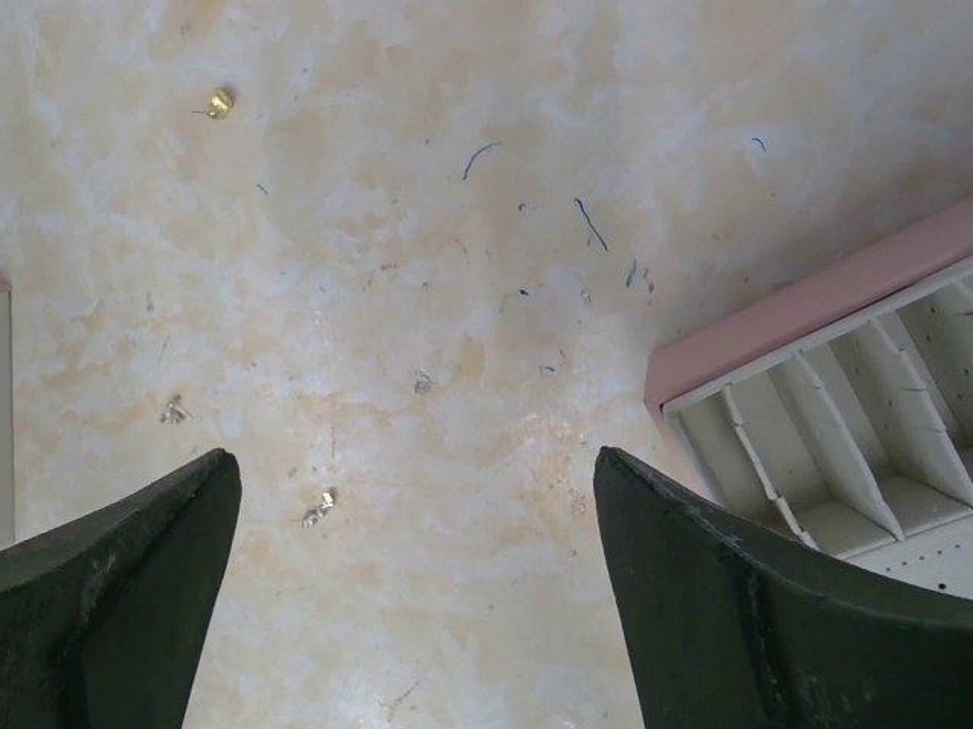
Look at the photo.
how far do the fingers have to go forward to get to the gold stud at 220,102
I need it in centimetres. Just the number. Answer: 21.4
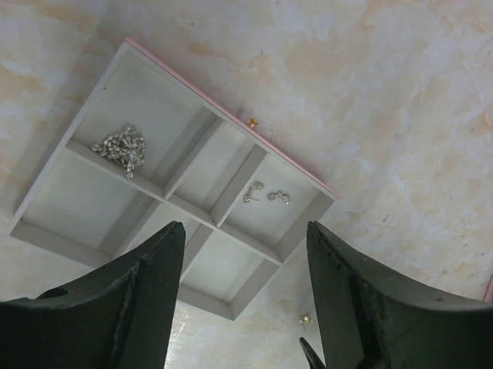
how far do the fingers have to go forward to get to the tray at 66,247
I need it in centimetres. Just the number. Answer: 5.2
